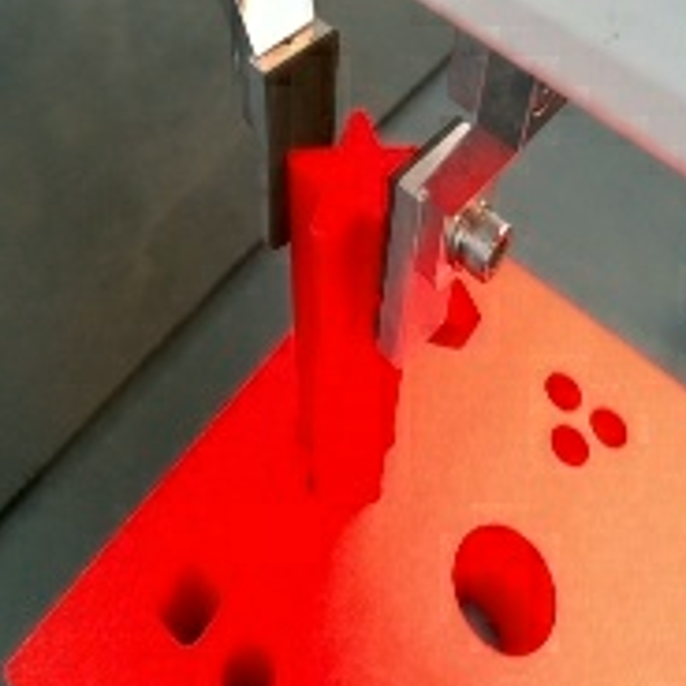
What distance separates the spot at pixel [203, 568] from the camera?
Looks like 7.3 inches.
Q: distance between the spot at pixel [203, 568] and the spot at pixel [631, 411]?
6.9 inches
What depth does the camera see the spot at pixel [39, 98] at?
9.6 inches from the camera.
